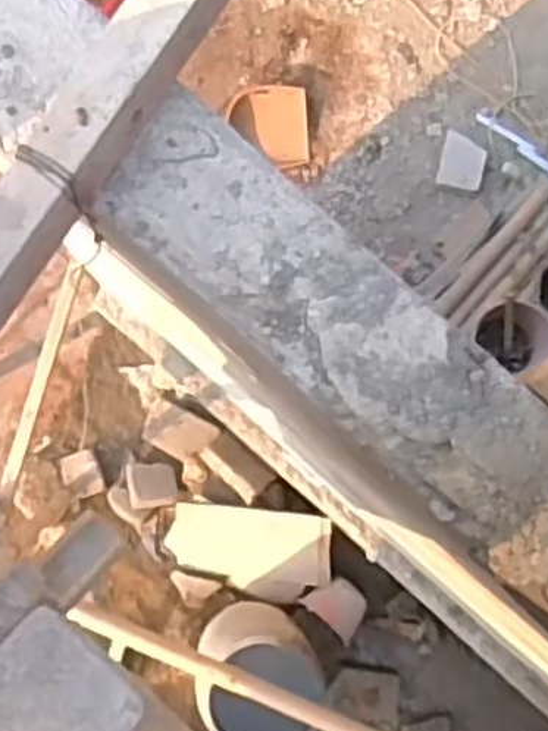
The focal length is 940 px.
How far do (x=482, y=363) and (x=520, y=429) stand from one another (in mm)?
56

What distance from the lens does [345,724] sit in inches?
109.33

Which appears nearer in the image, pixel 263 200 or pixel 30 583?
pixel 30 583

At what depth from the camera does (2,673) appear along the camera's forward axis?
0.557 metres

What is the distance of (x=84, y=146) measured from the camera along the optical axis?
2.185 feet

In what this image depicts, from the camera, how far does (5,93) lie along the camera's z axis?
72.9cm

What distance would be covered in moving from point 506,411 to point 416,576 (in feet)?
7.269

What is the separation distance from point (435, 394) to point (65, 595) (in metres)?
0.302

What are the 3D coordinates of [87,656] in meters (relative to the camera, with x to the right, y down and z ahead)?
(-0.109, 0.170, 0.557)

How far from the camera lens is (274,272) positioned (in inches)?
28.41

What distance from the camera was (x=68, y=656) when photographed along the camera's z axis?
557 mm

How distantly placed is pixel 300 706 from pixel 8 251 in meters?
2.314

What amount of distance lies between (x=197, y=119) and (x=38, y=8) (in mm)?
157

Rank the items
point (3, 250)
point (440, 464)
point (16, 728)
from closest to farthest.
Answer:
1. point (16, 728)
2. point (3, 250)
3. point (440, 464)

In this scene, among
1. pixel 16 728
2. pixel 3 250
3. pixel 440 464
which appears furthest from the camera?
pixel 440 464

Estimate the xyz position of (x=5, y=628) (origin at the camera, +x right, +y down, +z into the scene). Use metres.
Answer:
(-0.159, 0.156, 0.561)

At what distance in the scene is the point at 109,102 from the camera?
66.8cm

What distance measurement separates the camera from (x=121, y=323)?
2.942m

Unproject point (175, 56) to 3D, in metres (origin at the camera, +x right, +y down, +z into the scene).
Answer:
(-0.074, -0.232, 0.698)

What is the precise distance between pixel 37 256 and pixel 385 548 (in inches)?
91.50

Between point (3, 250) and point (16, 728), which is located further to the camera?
point (3, 250)

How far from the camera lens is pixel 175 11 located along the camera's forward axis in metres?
0.676
